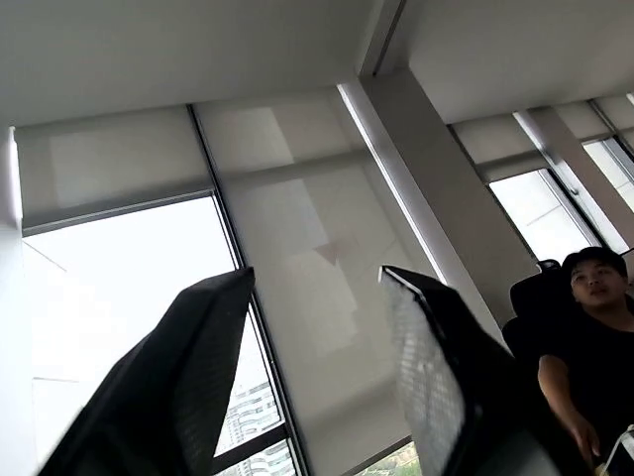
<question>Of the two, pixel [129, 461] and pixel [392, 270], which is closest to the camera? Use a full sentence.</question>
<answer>Checking pixel [129, 461] against pixel [392, 270], the one with less depth is pixel [129, 461].</answer>
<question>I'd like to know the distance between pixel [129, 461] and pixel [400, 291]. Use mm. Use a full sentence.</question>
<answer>The distance from pixel [129, 461] to pixel [400, 291] is 66 millimeters.</answer>
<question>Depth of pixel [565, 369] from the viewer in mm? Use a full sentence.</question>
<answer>The depth at pixel [565, 369] is 1019 millimeters.</answer>
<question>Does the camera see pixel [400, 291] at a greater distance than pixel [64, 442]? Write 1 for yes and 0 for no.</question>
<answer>1</answer>
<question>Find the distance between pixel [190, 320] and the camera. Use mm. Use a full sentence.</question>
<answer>In camera coordinates, pixel [190, 320] has a depth of 64 millimeters.</answer>
